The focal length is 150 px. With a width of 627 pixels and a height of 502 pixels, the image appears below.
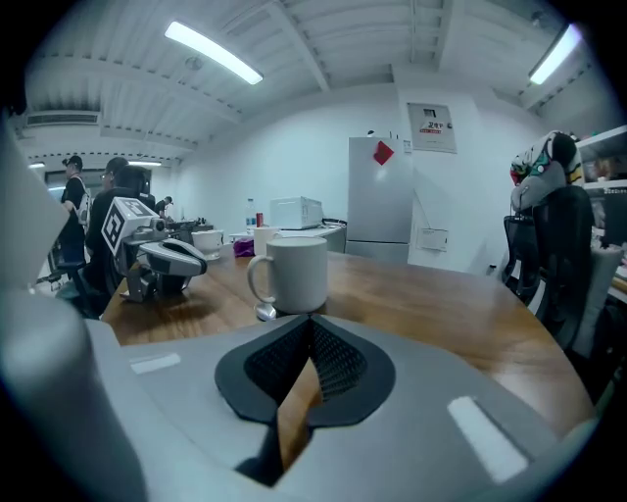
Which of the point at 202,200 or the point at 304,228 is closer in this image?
the point at 304,228

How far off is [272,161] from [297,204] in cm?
121.8

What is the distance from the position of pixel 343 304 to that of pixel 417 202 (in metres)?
1.385

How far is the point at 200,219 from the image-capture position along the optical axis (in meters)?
2.737

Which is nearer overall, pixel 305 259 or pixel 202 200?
pixel 305 259

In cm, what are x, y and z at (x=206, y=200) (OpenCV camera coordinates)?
(-219.8, -96.5, 258.0)

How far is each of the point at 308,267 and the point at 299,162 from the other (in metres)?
1.837

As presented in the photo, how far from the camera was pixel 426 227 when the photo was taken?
45.26 inches

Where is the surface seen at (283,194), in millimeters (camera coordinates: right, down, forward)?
(-381, -678, 1818)

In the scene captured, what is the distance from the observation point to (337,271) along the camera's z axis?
1.093ft

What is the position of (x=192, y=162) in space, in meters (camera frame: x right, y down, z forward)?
(-2.941, -2.076, 2.710)

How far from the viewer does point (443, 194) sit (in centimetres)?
104.1

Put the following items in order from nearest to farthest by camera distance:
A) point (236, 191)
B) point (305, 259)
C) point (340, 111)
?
point (305, 259)
point (340, 111)
point (236, 191)

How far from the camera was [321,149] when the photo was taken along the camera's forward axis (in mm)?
1509

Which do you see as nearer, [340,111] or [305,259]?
[305,259]

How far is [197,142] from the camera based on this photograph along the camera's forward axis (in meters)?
2.578

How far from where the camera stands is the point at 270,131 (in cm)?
177.5

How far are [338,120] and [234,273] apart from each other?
6.154 ft

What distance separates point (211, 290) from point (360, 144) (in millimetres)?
1203

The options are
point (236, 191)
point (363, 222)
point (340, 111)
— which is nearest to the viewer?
point (363, 222)

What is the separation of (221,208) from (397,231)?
2720 mm

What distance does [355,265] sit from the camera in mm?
377

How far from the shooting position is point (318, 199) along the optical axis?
164.0 centimetres
